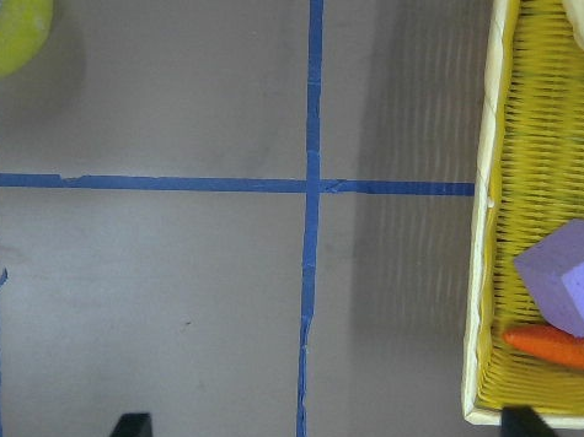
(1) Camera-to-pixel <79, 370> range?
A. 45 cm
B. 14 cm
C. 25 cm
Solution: A
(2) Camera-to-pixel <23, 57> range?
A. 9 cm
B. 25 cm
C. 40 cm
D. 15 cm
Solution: C
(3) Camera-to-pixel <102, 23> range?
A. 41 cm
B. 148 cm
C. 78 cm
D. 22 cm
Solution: A
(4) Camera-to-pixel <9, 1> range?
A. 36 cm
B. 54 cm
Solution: A
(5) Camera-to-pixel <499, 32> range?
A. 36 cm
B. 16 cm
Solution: A
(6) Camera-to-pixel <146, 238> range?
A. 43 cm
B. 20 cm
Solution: A
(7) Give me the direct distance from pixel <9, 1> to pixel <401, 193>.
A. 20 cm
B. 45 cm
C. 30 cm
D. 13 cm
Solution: C
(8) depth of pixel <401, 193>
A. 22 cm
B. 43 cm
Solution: B
